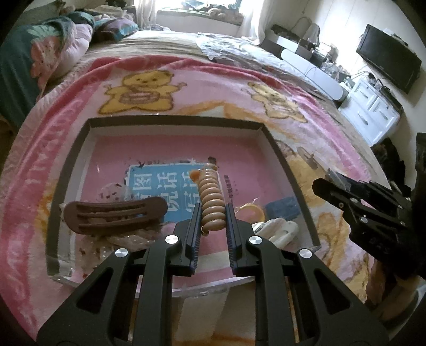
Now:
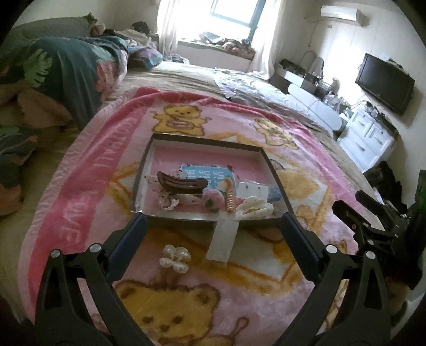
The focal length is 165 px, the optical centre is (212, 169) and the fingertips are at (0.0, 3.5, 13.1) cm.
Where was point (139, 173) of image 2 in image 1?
[55, 197]
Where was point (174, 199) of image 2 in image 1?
[105, 250]
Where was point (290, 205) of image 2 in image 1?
[311, 222]
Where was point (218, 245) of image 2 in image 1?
[190, 330]
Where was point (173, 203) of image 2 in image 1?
[102, 258]
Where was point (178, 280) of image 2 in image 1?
out of view
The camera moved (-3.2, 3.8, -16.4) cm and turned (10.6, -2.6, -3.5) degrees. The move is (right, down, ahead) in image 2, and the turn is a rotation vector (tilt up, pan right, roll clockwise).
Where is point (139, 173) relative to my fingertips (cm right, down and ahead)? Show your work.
In image 1: (55, 197)
Lens distortion: too large to triangulate
Depth by eye ~ 28.5 cm
Right of the camera ~ -13.7 cm
Down from the camera ~ 0.6 cm
Offset = (right, down, depth) - fingertips = (-13.7, 0.6, 28.5) - (0.0, 3.5, 13.1) = (-13.7, -2.9, 15.4) cm
Between the fingers? no
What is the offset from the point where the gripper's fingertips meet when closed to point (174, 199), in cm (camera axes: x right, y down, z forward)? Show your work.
In image 1: (105, 250)
Lens distortion: too large to triangulate
Depth by eye ~ 26.4 cm
Right of the camera ~ -6.3 cm
Down from the camera ~ 5.0 cm
Offset = (right, down, depth) - fingertips = (-6.3, 5.0, 26.4) - (0.0, 3.5, 13.1) = (-6.3, 1.5, 13.3) cm
Between the fingers? no
